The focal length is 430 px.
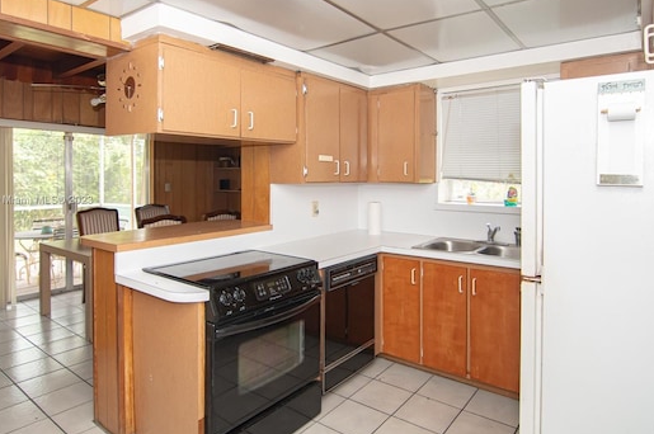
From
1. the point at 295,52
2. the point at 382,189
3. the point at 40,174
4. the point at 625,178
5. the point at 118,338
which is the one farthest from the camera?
the point at 40,174

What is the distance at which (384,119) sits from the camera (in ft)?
11.8

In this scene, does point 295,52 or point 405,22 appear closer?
point 405,22

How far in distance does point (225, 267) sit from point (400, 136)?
6.11 feet

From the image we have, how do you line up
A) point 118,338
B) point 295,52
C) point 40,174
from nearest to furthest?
point 118,338 < point 295,52 < point 40,174

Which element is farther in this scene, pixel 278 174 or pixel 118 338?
pixel 278 174

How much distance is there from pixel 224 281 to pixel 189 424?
0.66 m

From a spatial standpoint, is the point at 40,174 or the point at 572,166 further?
the point at 40,174

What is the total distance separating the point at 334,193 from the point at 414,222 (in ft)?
2.49

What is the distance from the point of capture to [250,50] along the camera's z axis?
2579 mm

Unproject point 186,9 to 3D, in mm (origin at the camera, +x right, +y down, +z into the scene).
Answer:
(-730, -1079, 2215)

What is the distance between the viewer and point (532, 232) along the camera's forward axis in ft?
5.50

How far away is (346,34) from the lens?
2630mm

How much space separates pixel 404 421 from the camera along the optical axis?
252 cm

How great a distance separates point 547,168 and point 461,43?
153 centimetres

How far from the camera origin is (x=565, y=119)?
1.55 m

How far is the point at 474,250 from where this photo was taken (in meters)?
3.37

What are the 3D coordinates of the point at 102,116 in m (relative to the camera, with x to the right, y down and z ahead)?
(-2.62, -1.18, 5.06)

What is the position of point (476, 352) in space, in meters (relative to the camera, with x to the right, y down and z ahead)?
(0.99, 0.88, 2.85)

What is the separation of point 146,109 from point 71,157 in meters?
3.48

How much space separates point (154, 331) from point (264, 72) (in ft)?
5.46

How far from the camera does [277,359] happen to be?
7.53ft

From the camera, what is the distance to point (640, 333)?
146 centimetres
